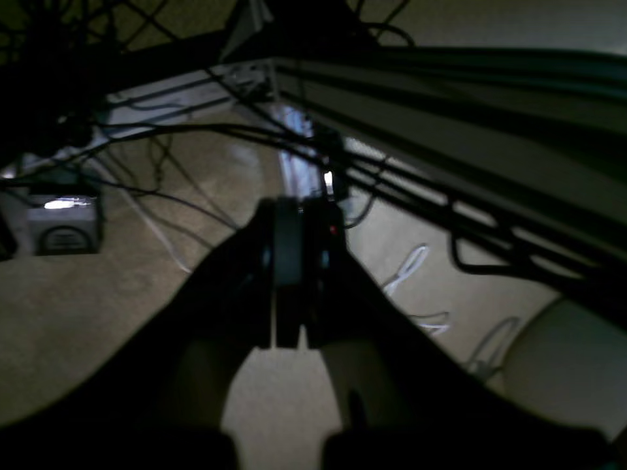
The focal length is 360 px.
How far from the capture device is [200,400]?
0.07 metres

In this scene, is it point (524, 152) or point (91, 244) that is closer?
point (524, 152)

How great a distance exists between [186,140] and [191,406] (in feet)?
1.77

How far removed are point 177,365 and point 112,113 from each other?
483mm

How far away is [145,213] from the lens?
56.8 centimetres

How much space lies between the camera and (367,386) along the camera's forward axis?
72 millimetres

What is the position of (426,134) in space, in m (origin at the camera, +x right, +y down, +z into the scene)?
(0.066, -0.059, 0.216)

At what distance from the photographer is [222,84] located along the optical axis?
46.7 cm

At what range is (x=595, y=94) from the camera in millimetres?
129

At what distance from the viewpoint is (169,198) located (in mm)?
574

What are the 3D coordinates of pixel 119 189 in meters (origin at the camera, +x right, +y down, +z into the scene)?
(-0.304, -0.071, 0.533)

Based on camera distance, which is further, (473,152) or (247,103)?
(247,103)

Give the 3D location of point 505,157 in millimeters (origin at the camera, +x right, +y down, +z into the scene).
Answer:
(86, -35, 168)

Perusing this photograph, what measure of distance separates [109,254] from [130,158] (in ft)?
0.55

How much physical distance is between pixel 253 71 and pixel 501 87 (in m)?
0.36

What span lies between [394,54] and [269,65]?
0.24 metres

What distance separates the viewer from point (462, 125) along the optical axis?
7.29 inches

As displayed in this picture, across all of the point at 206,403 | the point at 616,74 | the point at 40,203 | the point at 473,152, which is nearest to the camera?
the point at 206,403

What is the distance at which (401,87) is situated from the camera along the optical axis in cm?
22.7

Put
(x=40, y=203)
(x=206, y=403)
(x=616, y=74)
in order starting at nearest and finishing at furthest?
(x=206, y=403)
(x=616, y=74)
(x=40, y=203)

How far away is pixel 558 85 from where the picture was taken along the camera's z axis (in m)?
0.14

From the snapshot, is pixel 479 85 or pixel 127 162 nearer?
pixel 479 85

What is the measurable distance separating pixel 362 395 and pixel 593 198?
12.1 cm
